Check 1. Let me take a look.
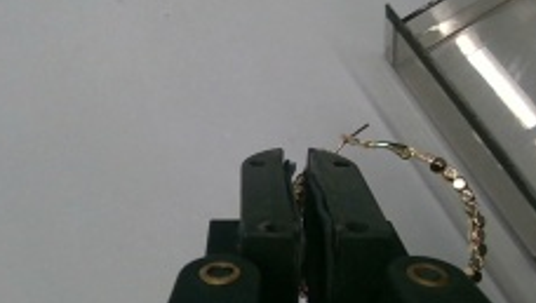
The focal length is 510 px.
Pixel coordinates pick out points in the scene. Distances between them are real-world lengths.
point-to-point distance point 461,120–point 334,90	4.5 centimeters
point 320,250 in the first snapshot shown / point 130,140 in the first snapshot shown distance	11.7 centimeters
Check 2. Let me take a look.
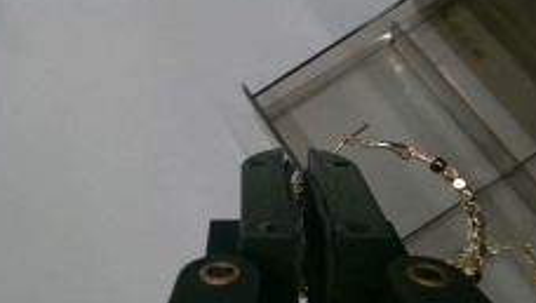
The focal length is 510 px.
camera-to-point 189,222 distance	20.9 centimeters
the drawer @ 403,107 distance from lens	21.4 centimeters
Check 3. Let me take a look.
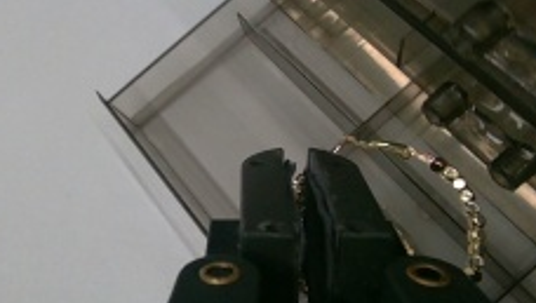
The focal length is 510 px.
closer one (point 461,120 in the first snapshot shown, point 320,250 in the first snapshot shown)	point 320,250 in the first snapshot shown
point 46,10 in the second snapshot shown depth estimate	25.6 centimeters
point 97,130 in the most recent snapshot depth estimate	22.8 centimeters
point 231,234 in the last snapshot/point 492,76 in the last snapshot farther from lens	point 492,76 in the last snapshot
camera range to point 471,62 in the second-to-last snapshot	21.6 centimeters
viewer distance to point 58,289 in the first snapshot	16.9 centimeters
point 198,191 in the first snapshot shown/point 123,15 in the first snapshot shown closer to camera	point 198,191 in the first snapshot shown
